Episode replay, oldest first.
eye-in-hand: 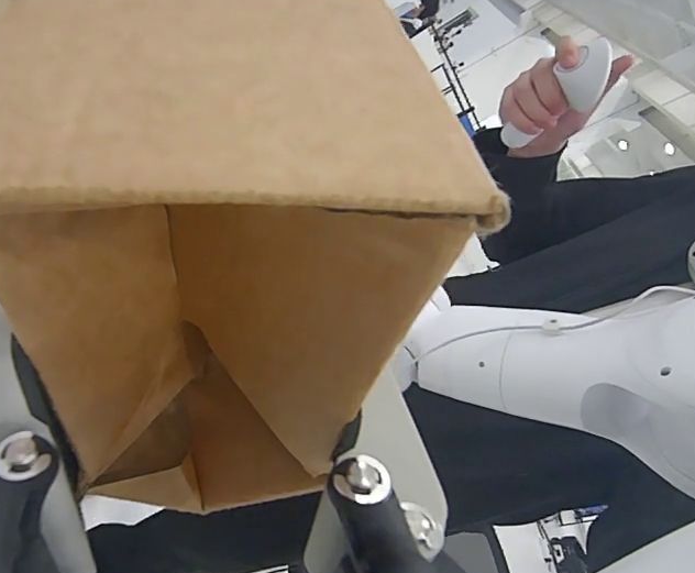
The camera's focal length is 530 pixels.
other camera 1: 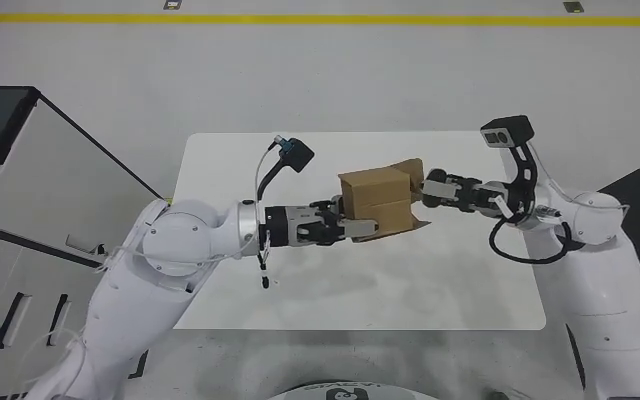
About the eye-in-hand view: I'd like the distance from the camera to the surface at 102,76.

Estimated at 2.9 inches.

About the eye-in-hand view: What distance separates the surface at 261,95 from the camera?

The depth is 3.0 inches.

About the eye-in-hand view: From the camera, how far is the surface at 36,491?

Looks like 2.8 inches.

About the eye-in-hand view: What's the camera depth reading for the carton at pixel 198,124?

Approximately 2.7 inches.

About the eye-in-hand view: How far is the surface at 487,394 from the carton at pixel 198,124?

approx 17.1 inches

